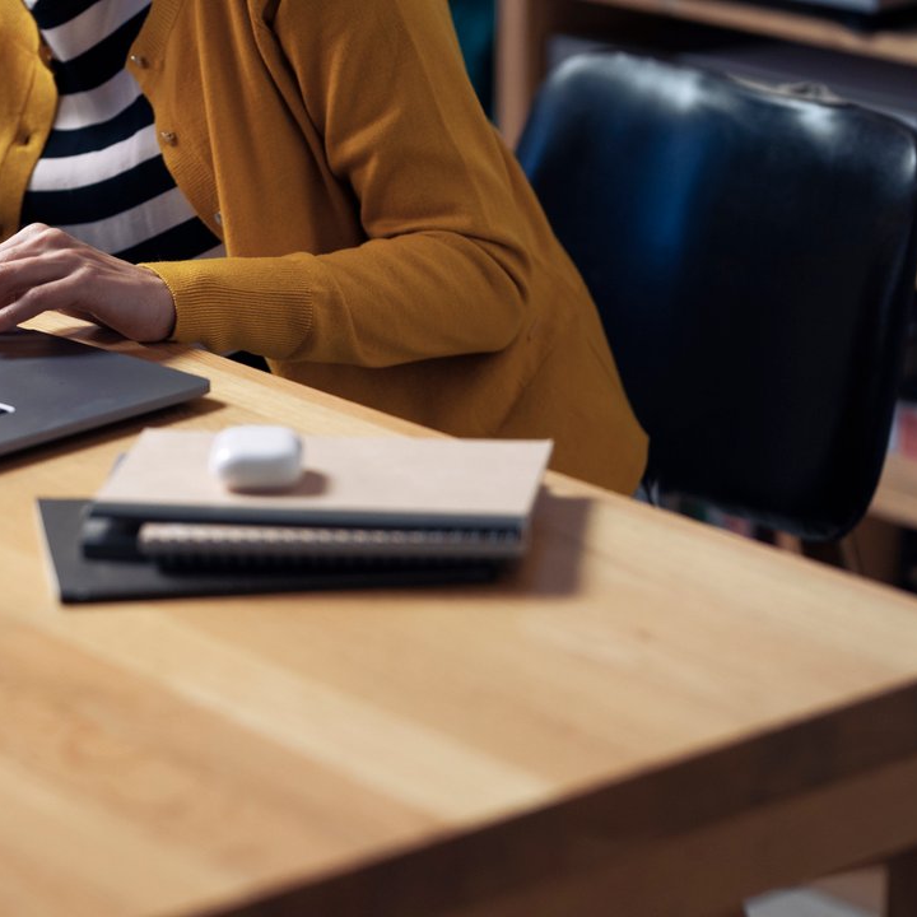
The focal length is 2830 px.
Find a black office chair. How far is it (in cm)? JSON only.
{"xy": [739, 277], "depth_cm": 230.0}
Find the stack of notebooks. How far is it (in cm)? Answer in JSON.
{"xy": [294, 522], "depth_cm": 154.2}
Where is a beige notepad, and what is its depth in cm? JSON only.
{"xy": [336, 482], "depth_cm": 158.4}
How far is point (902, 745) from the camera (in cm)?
143.8
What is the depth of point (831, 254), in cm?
222.3
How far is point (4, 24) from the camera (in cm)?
237.7
